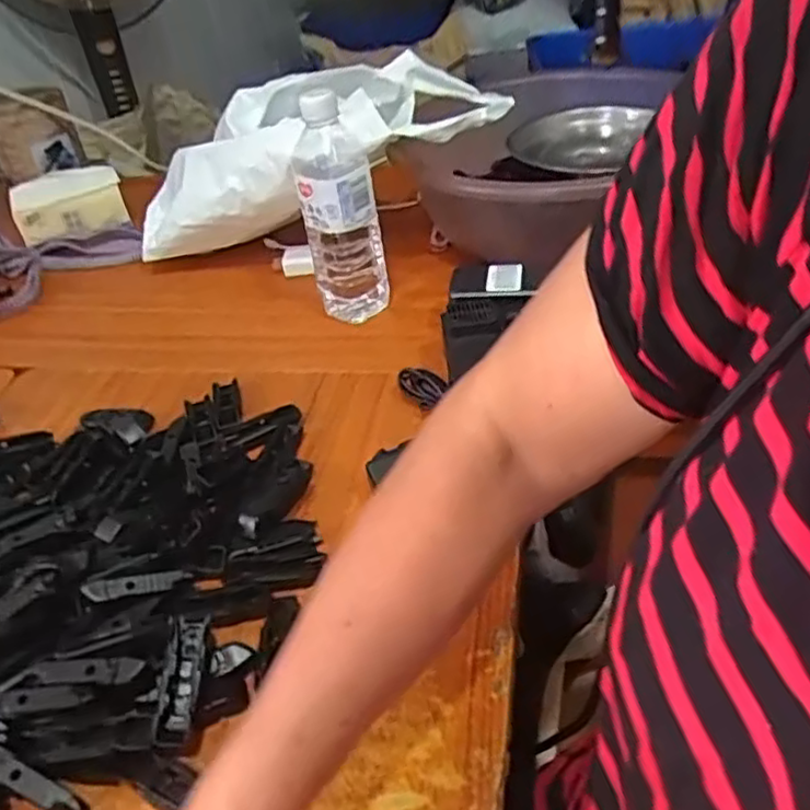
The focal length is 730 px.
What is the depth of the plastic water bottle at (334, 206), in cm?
67.9
